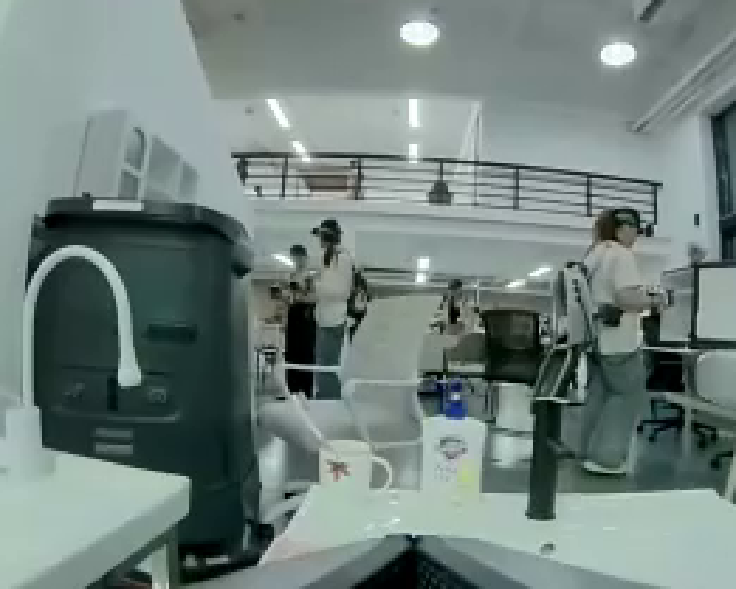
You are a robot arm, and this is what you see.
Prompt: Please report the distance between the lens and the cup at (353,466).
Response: The cup at (353,466) appears at a camera distance of 544 mm.

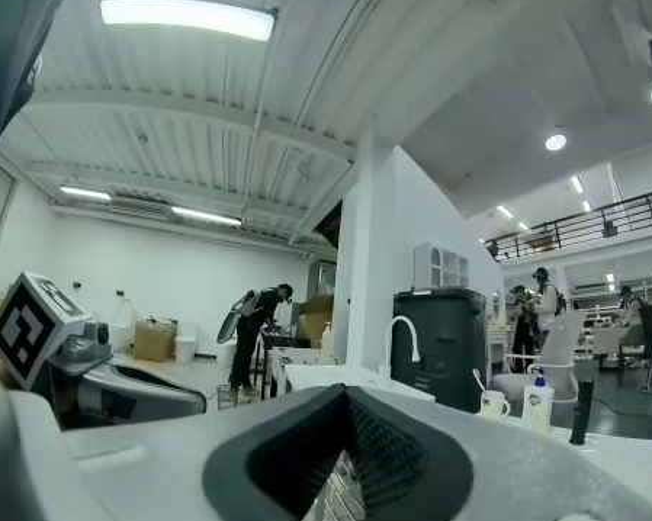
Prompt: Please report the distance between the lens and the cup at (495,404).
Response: The cup at (495,404) appears at a camera distance of 475 mm.

